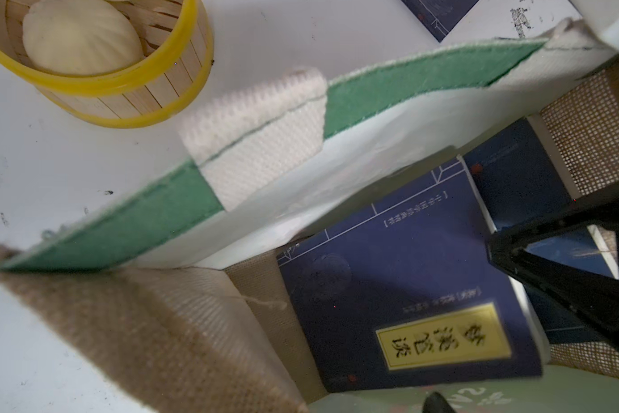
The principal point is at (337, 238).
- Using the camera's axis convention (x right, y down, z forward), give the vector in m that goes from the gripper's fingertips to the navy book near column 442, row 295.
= [0.074, -0.012, 0.116]
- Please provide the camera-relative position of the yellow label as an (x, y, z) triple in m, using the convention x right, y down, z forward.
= [0.096, 0.059, 0.206]
